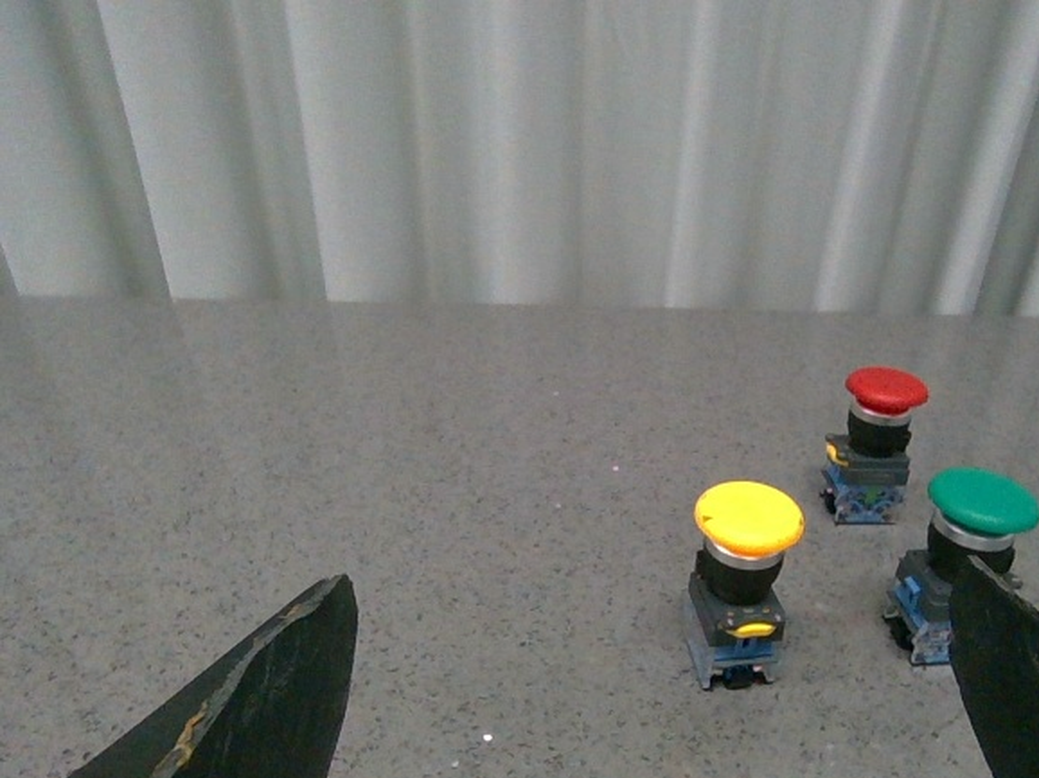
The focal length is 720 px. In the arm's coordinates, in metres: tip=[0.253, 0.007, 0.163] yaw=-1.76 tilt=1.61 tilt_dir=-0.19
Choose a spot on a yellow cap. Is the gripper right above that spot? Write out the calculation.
Yellow cap: pixel (748, 520)
Where the gripper would land: below the picture
Error right in the picture: about 0.054 m
Error up in the picture: about 0.133 m
Picture right, in the arm's axes = (cos(yaw), sin(yaw)) = (cos(-1.76), sin(-1.76)) = (-0.188, -0.982)
Picture up, in the arm's axes = (-sin(yaw), cos(yaw)) = (0.982, -0.188)
Move = error right * picture right + error up * picture up = 0.054 * (-0.188, -0.982) + 0.133 * (0.982, -0.188) = (0.120, -0.078) m
Goal = tip + move = (0.253, 0.007) + (0.120, -0.078) = (0.373, -0.071) m
Distance to move = sqrt(0.120^2 + (-0.078)^2) = 0.143 m
Lined up (within 0.02 m)? 0.143 >= 0.02, so no
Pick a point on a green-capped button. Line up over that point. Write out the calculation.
Green-capped button: pixel (980, 502)
Where the gripper would land: below the picture
Error right in the picture: about 0.144 m
Error up in the picture: about 0.146 m
Picture right, in the arm's axes = (cos(yaw), sin(yaw)) = (cos(-1.76), sin(-1.76)) = (-0.188, -0.982)
Picture up, in the arm's axes = (-sin(yaw), cos(yaw)) = (0.982, -0.188)
Move = error right * picture right + error up * picture up = 0.144 * (-0.188, -0.982) + 0.146 * (0.982, -0.188) = (0.116, -0.169) m
Goal = tip + move = (0.253, 0.007) + (0.116, -0.169) = (0.369, -0.162) m
Distance to move = sqrt(0.116^2 + (-0.169)^2) = 0.205 m
Already lined up (within 0.02 m)? 0.205 >= 0.02, so no
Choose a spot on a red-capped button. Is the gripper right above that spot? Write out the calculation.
Red-capped button: pixel (885, 390)
Where the gripper would land: below the picture
Error right in the picture: about 0.140 m
Error up in the picture: about 0.232 m
Picture right, in the arm's axes = (cos(yaw), sin(yaw)) = (cos(-1.76), sin(-1.76)) = (-0.188, -0.982)
Picture up, in the arm's axes = (-sin(yaw), cos(yaw)) = (0.982, -0.188)
Move = error right * picture right + error up * picture up = 0.140 * (-0.188, -0.982) + 0.232 * (0.982, -0.188) = (0.202, -0.181) m
Goal = tip + move = (0.253, 0.007) + (0.202, -0.181) = (0.455, -0.174) m
Distance to move = sqrt(0.202^2 + (-0.181)^2) = 0.271 m
Lined up (within 0.02 m)? 0.271 >= 0.02, so no
